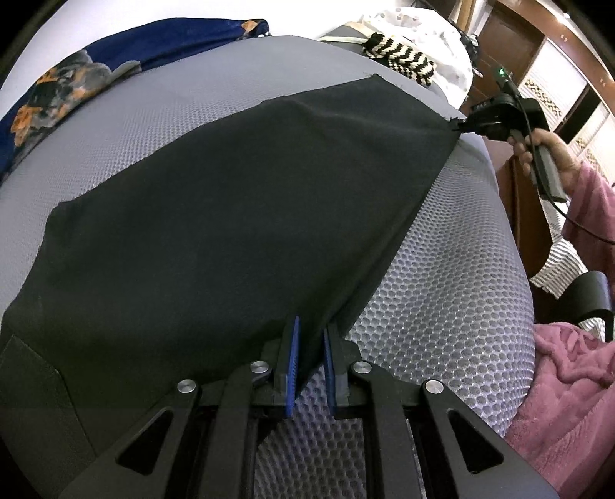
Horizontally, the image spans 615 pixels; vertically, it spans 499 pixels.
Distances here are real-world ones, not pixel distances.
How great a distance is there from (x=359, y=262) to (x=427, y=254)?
0.058 metres

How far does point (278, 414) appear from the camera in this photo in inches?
2.38

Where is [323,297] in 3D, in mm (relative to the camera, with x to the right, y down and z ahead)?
(8, 21, 130)

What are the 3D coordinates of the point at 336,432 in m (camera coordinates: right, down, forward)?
(0.015, 0.092, 0.101)

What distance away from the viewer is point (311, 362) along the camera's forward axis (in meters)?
0.110

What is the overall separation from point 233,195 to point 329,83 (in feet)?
0.902

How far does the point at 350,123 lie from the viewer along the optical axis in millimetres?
221

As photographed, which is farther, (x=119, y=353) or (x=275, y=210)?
(x=275, y=210)

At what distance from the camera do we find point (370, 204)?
169 millimetres

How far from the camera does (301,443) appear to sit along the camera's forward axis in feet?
0.320

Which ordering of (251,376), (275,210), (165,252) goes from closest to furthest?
(251,376), (165,252), (275,210)

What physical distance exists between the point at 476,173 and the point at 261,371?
12.48 inches

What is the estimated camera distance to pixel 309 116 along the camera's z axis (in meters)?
0.212

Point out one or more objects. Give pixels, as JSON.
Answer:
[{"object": "grey mesh mattress", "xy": [441, 307]}, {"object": "blue patterned cloth", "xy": [77, 84]}, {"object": "white garment", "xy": [423, 42]}]

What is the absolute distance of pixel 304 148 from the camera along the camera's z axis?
0.614 feet

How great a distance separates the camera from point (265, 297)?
12.4 cm

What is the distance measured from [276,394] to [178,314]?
7.3 cm

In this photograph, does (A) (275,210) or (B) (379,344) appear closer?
(B) (379,344)
